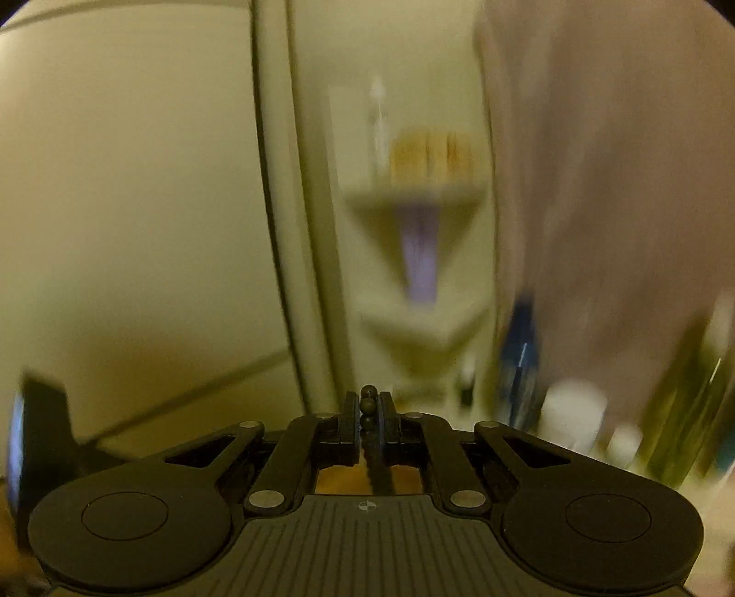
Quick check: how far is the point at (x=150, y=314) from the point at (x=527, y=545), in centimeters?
49.2
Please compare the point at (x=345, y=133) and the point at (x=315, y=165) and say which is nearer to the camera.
point at (x=345, y=133)
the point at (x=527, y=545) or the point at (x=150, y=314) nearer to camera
point at (x=527, y=545)
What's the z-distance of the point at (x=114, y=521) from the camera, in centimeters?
4.0
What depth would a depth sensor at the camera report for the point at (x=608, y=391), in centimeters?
26.1
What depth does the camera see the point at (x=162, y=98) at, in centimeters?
35.1
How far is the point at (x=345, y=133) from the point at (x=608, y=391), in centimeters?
36.2
